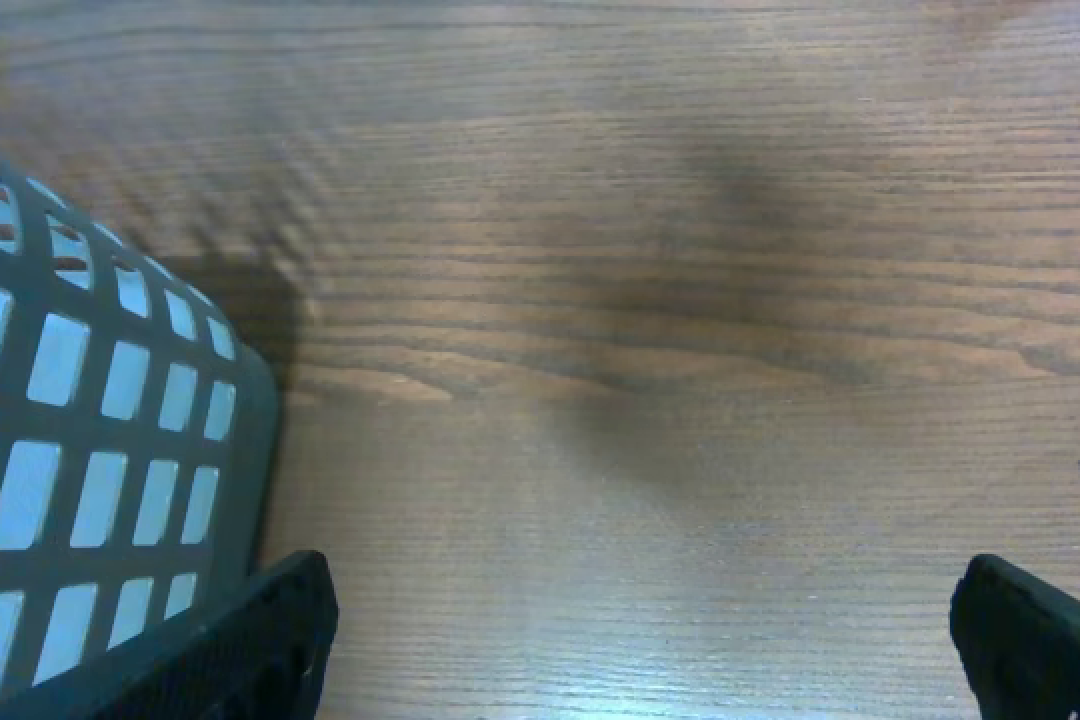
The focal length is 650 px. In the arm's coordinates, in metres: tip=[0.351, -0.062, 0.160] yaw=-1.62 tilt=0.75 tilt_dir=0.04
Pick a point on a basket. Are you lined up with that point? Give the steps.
Basket: pixel (135, 389)
Going straight down, the gripper lands at: (666, 570)
Gap right in the image ≈ -0.156 m
Gap up in the image ≈ 0.050 m
Image right, in the arm's axes = (cos(yaw), sin(yaw)) = (cos(-1.62), sin(-1.62)) = (-0.049, -0.999)
Image up, in the arm's axes = (-sin(yaw), cos(yaw)) = (0.999, -0.049)
Move = gap right × image right + gap up × image up = -0.156 × (-0.049, -0.999) + 0.050 × (0.999, -0.049) = (0.058, 0.153) m
Target = tip + move = (0.351, -0.062) + (0.058, 0.153) = (0.409, 0.091) m
Length of the move = √(0.058² + 0.153²) = 0.164 m
Lined up (within 0.02 m)? 0.164 ≥ 0.02, so no
